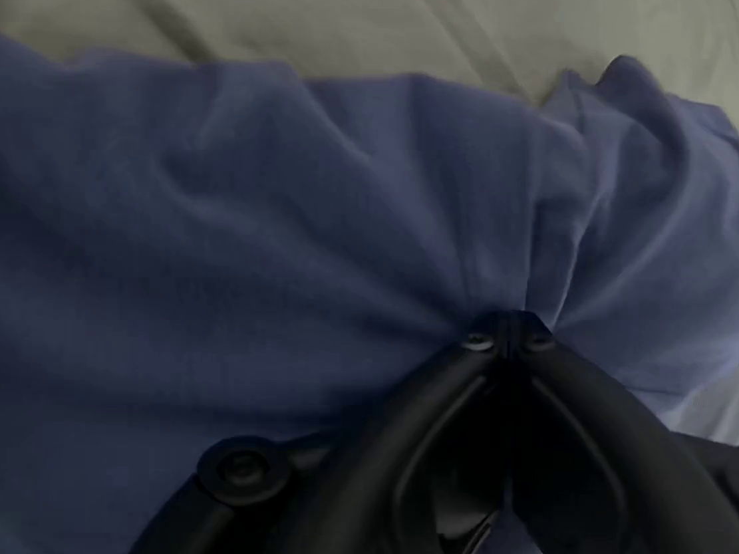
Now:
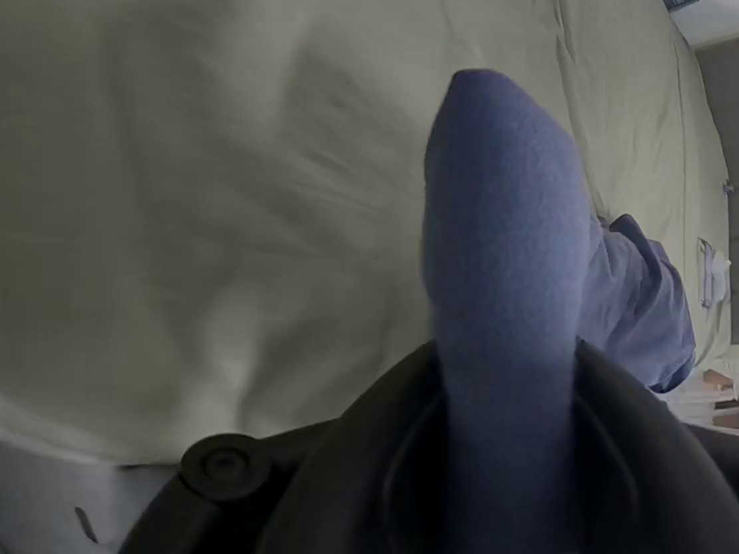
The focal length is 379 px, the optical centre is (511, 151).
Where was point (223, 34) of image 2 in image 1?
out of view
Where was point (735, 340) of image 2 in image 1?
out of view
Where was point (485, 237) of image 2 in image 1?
moved
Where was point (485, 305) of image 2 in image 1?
moved
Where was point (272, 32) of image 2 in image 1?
out of view
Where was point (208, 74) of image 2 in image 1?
out of view
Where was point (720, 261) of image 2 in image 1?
out of view
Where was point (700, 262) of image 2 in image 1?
out of view
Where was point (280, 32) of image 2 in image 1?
out of view
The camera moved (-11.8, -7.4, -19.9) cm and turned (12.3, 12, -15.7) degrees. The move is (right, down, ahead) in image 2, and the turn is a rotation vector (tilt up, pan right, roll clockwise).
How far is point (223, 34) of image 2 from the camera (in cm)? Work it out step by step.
In image 1: out of view, so can't triangulate
Estimated depth ≈ 9.8 cm
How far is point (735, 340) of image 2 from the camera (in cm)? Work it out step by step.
In image 1: out of view, so can't triangulate
Estimated depth ≈ 91.4 cm
